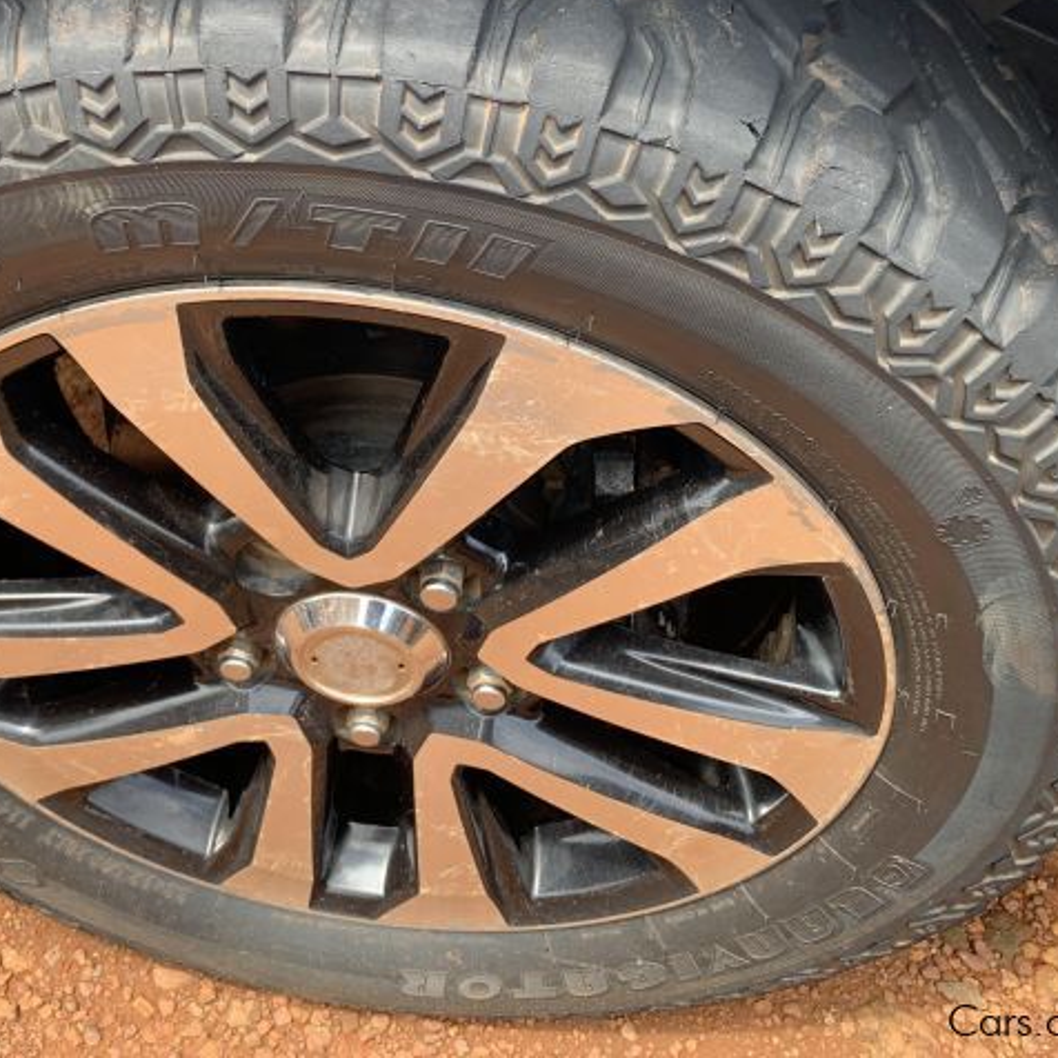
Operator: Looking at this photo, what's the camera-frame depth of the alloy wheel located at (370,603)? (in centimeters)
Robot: 113
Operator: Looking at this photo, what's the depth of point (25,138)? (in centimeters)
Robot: 98
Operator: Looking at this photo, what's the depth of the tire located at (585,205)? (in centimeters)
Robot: 96
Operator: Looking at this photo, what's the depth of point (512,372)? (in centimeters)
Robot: 101
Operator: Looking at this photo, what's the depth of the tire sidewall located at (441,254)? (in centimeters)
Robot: 99
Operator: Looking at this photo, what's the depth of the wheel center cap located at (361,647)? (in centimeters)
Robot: 114
